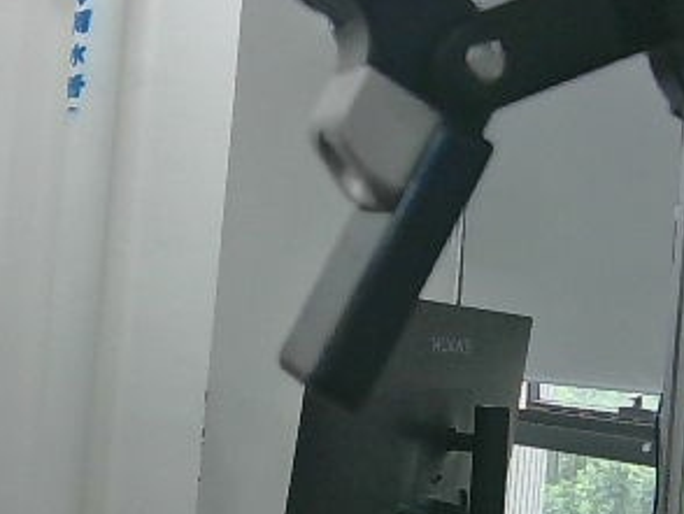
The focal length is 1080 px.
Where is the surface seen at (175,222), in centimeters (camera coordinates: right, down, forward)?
(-38.3, -8.0, 250.2)

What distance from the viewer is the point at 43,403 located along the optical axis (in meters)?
2.563

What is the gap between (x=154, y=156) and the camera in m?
2.559

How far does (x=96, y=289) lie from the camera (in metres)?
2.589

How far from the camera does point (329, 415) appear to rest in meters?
1.057

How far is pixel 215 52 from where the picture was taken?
248.7 centimetres

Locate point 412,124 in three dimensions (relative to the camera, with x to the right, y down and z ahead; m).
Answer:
(0.009, -0.016, 0.134)

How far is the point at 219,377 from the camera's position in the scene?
7.975 ft

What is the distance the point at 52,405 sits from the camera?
8.339 ft

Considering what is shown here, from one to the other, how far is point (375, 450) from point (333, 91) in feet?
3.361

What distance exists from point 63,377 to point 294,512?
1.640 meters

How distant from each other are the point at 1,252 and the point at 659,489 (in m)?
1.740

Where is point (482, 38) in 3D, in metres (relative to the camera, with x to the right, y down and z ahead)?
(0.017, -0.027, 0.135)

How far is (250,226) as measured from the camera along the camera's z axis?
8.202 ft

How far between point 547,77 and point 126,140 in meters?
2.550

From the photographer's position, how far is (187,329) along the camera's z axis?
96.53 inches
